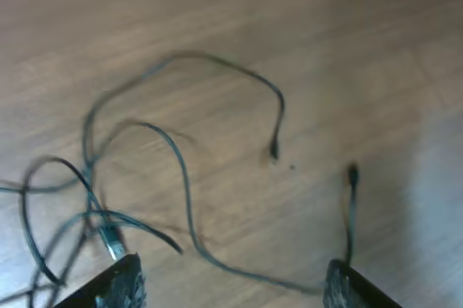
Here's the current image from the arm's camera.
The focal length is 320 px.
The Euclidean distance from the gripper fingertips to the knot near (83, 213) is 9.8 in.
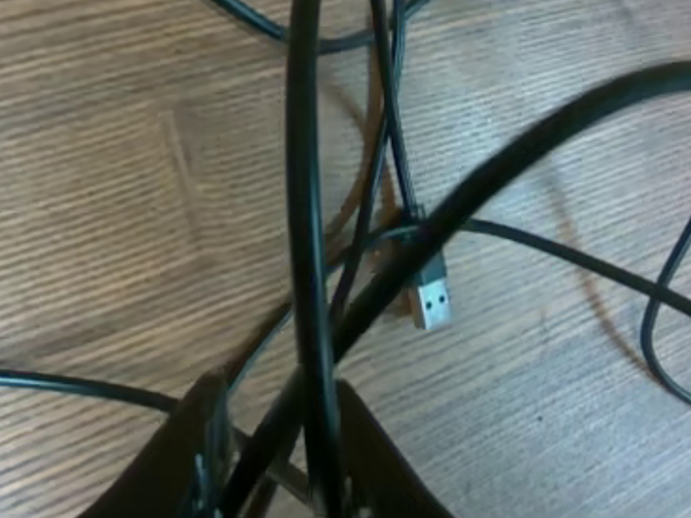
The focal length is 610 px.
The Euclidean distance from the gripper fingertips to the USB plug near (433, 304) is 3.6 in.
